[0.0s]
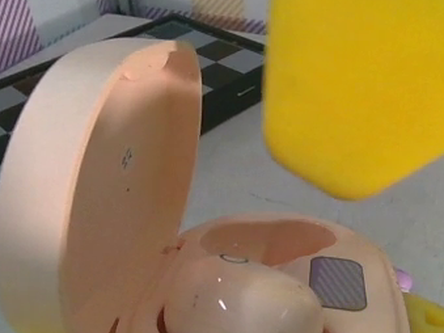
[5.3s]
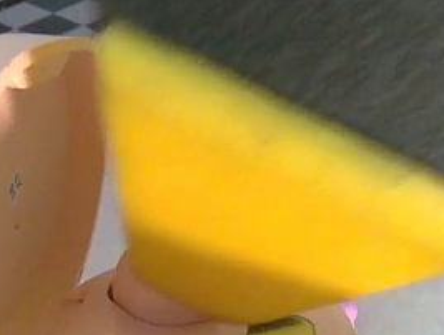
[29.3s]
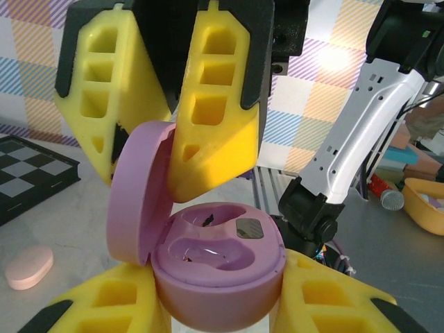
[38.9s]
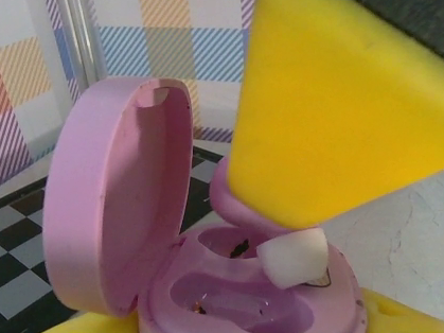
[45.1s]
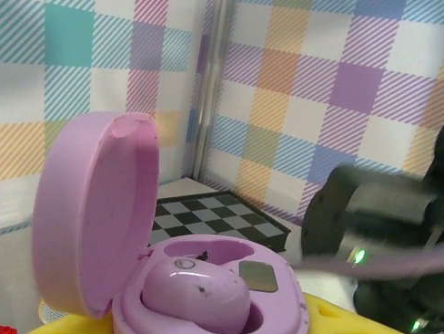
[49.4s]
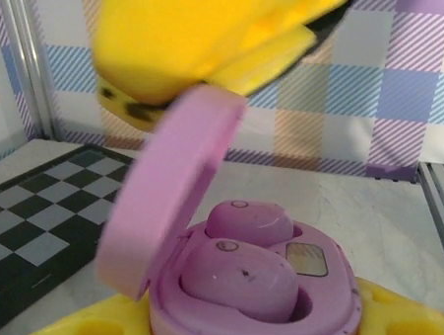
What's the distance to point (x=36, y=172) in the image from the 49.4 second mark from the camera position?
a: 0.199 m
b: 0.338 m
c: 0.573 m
c
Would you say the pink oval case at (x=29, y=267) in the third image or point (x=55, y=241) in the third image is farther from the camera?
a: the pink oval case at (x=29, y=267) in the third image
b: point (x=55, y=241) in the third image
b
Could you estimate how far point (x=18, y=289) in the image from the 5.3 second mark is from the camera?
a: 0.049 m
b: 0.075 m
b
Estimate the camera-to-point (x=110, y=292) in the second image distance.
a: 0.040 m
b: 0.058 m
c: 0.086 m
c
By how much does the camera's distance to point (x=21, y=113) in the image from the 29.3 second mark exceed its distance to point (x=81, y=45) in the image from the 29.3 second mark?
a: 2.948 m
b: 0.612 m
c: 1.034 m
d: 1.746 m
b
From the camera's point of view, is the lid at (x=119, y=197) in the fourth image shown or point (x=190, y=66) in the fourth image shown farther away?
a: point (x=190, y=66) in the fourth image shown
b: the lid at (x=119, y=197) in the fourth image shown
a
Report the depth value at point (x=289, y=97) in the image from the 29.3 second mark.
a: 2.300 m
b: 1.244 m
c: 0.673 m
c
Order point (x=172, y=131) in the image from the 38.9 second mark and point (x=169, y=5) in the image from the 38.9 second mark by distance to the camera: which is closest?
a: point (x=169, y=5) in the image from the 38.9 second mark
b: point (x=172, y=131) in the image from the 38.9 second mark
b
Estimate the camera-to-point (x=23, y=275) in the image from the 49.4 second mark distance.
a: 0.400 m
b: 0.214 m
a
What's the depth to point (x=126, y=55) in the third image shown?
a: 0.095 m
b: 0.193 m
a
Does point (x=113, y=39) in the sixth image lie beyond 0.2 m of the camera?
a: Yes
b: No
b
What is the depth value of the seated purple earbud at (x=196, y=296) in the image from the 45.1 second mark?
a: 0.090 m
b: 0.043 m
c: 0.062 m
c
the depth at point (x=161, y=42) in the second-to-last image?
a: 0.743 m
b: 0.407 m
a
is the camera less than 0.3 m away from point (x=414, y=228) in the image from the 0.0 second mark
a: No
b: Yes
a
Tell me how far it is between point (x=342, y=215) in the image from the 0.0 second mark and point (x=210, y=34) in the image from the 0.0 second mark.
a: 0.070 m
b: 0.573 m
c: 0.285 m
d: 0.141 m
c
